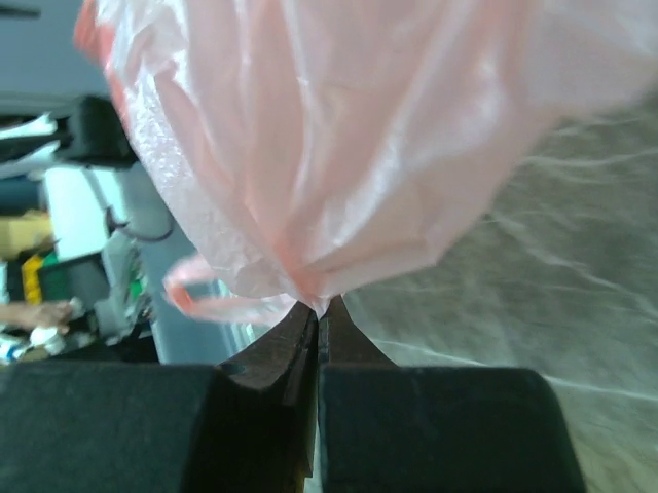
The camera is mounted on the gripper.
Q1. For the spot at pixel (25, 139) and the spot at pixel (342, 476), how much farther from the camera is the first?
A1. From the camera, the spot at pixel (25, 139) is more distant than the spot at pixel (342, 476) by 46.6 centimetres.

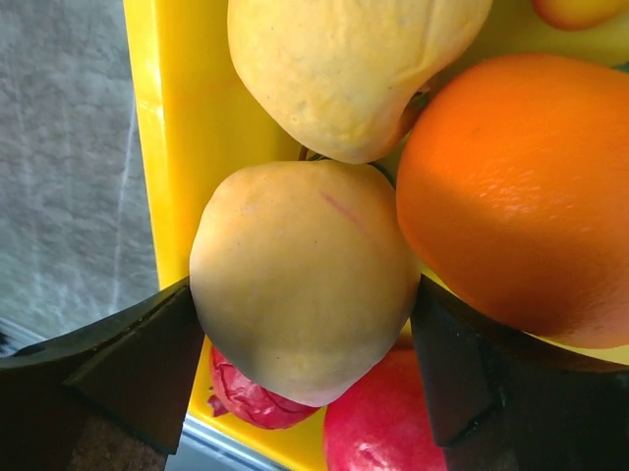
Q2. For the spot at pixel (33, 275) and the spot at pixel (116, 434), how much farther from the camera is the first?
A2. From the camera, the spot at pixel (33, 275) is more distant than the spot at pixel (116, 434) by 26.8 centimetres.

